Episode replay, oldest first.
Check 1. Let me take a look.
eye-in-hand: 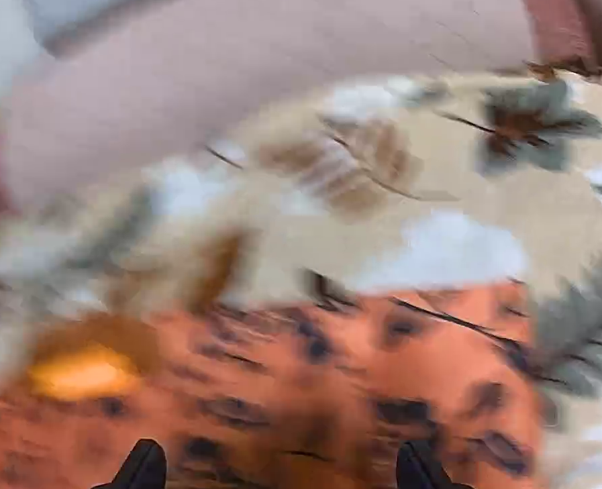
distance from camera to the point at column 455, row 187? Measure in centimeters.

31.0 centimetres

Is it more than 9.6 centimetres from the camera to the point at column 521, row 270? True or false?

true

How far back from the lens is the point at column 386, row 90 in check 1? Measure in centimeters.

37.6 centimetres

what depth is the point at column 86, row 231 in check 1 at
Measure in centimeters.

38.8 centimetres

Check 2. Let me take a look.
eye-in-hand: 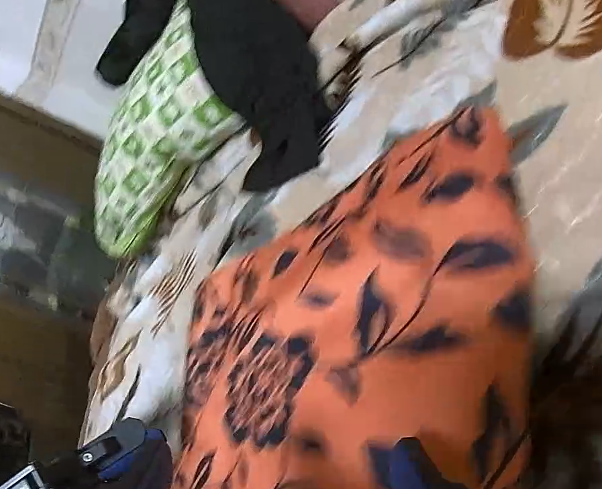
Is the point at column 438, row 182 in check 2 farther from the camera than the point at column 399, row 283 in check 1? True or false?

false

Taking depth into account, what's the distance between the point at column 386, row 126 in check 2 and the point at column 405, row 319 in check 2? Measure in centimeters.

23.5 centimetres

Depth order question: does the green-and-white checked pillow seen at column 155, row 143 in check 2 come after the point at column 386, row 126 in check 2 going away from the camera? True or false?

true

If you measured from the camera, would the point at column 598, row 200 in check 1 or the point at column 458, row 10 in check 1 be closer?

the point at column 598, row 200 in check 1

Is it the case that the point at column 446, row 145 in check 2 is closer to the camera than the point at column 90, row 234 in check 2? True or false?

true

